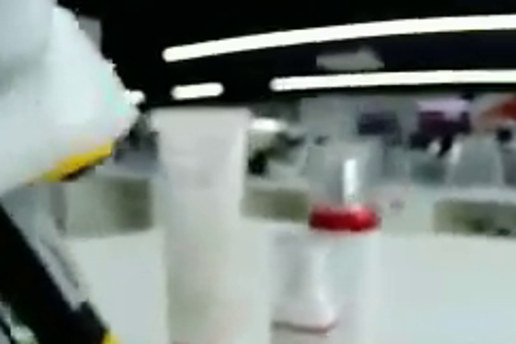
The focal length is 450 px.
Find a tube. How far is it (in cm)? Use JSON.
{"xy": [200, 187], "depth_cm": 27.3}
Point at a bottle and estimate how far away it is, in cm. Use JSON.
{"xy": [304, 315], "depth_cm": 18.9}
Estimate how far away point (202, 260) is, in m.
0.272
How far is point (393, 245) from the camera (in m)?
0.858
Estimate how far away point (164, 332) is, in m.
0.386
